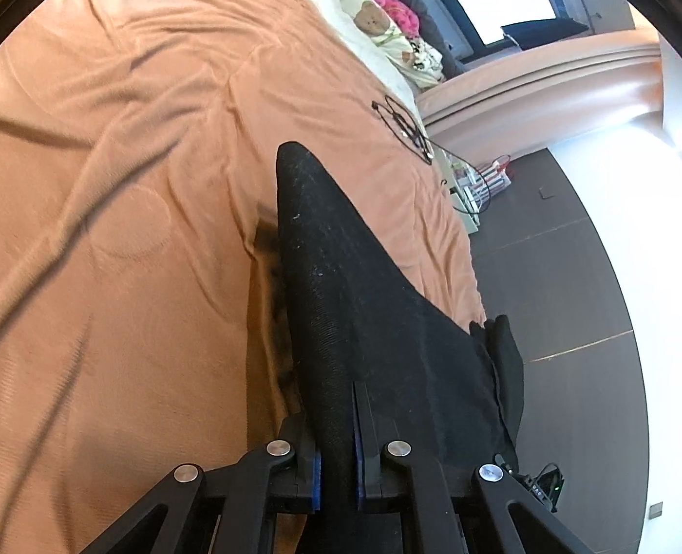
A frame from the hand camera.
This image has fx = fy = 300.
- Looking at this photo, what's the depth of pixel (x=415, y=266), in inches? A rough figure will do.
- That's 19 in.
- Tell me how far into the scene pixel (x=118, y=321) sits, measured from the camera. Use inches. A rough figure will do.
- About 5 in from the camera.
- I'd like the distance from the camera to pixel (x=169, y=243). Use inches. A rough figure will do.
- I'd say 6 in.
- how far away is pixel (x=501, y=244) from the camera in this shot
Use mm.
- Roughly 1631 mm from the viewpoint.
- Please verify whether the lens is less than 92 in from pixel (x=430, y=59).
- yes
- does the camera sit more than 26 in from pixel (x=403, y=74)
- yes
